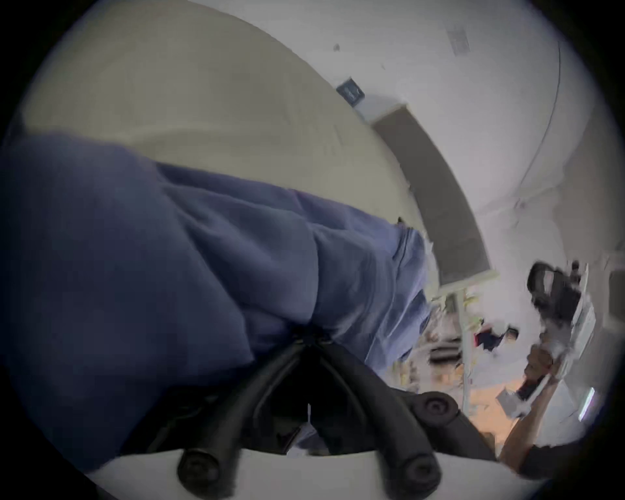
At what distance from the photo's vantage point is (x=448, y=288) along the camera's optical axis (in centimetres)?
72.3

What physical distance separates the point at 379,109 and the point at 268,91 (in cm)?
128.2

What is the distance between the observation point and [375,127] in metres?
1.041

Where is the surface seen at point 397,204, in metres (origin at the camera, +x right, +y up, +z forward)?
(0.267, 0.146, 0.530)

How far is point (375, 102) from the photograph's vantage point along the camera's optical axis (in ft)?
3.130

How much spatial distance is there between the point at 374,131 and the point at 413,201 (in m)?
0.615

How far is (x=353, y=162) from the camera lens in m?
0.312

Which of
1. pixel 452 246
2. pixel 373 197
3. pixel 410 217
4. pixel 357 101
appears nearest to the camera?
pixel 373 197

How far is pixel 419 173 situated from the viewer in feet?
2.765

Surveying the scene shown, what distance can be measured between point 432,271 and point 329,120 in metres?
0.717

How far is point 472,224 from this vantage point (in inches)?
26.15

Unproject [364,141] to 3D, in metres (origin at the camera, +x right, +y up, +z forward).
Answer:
(0.169, 0.359, 0.521)

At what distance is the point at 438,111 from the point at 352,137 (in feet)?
4.529

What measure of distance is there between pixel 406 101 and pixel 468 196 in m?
0.836

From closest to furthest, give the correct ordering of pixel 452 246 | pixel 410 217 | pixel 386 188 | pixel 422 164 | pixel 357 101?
pixel 386 188 → pixel 410 217 → pixel 452 246 → pixel 422 164 → pixel 357 101

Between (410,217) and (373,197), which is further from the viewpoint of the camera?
(410,217)

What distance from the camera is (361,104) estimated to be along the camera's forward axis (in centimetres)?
97.8

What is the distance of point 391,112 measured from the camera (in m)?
0.974

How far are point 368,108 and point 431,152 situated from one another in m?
0.560

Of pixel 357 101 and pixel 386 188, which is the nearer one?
pixel 386 188

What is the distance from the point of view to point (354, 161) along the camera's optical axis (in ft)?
1.042

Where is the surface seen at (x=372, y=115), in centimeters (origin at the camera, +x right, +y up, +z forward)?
(43.2, 98.1, 106.3)

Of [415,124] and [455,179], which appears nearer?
[455,179]
